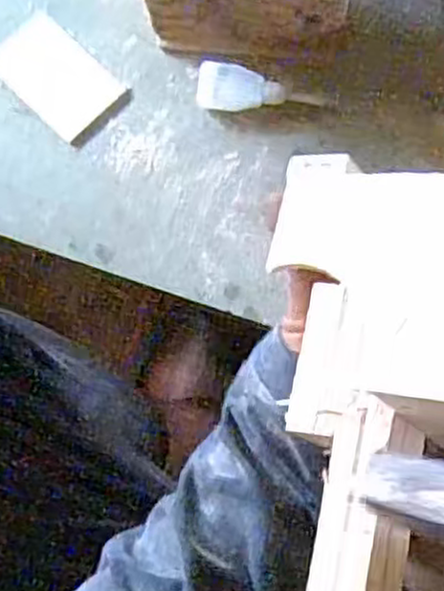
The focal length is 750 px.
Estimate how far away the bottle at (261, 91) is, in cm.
55.6
